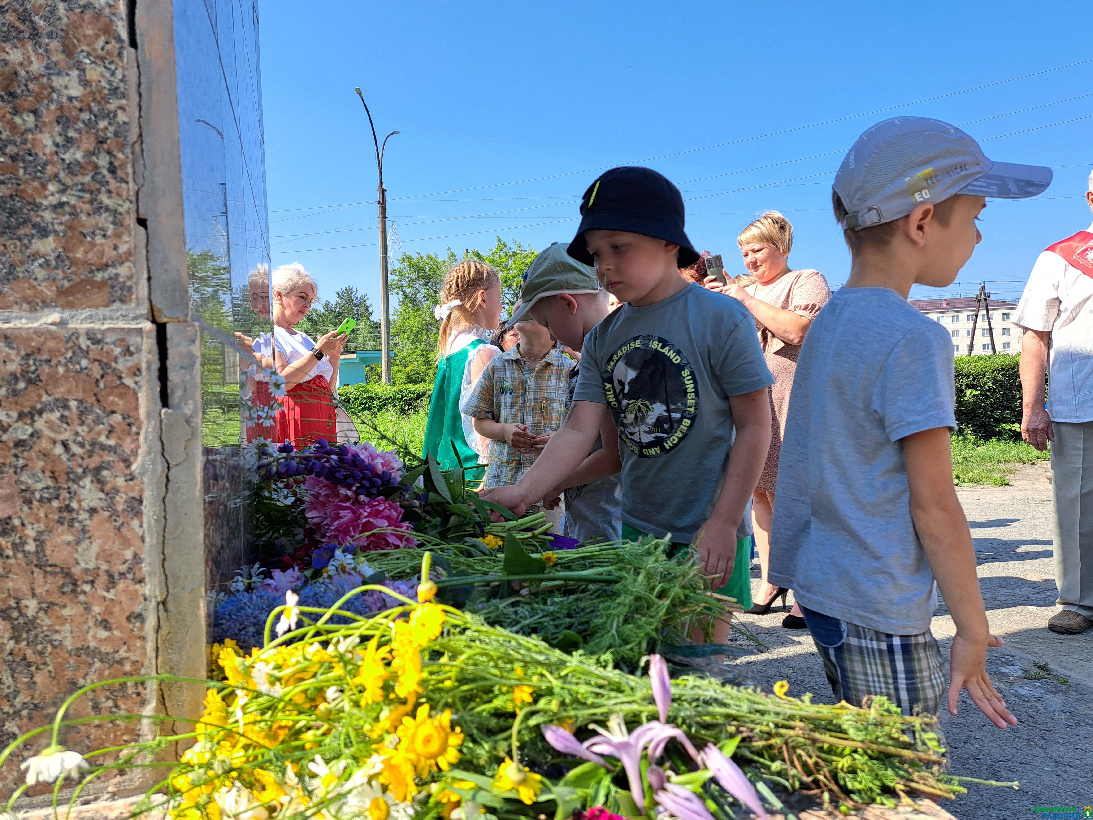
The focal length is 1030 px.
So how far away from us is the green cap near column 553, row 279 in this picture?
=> 7.0 ft.
